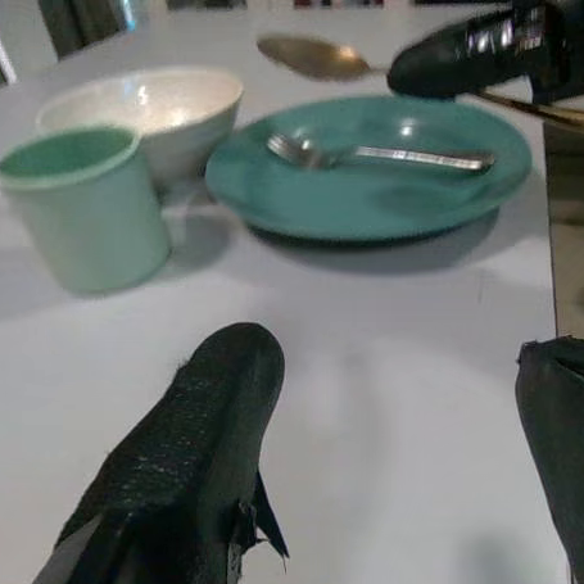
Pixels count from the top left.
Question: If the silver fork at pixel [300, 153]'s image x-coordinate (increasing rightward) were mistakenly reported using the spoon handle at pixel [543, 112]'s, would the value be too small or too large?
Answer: too large

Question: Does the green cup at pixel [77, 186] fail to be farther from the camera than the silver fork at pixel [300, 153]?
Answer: yes

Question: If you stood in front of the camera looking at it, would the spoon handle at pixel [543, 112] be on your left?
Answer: yes

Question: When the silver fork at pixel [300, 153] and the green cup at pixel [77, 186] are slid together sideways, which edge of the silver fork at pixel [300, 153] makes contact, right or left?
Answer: left

